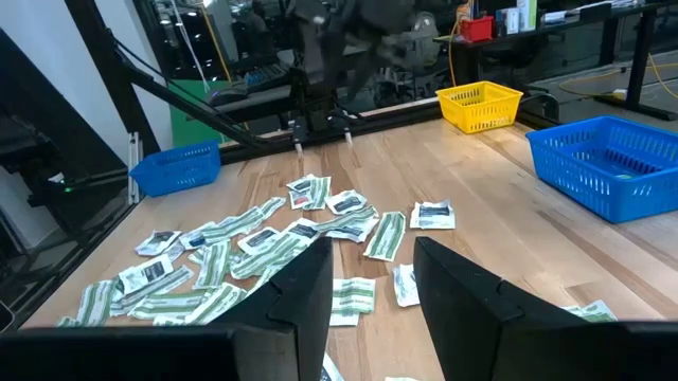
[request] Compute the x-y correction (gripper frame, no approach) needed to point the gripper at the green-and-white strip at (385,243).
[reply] It's 1.3 in to the right and 5.1 in down in the gripper's frame.
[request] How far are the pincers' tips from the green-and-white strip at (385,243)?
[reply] It measures 10.7 in.
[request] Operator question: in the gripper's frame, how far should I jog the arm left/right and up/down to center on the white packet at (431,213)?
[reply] The in-plane displacement from the gripper axis to the white packet at (431,213) amounts to 3.7 in to the right and 4.5 in down.
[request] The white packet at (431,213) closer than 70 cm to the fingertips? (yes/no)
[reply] yes
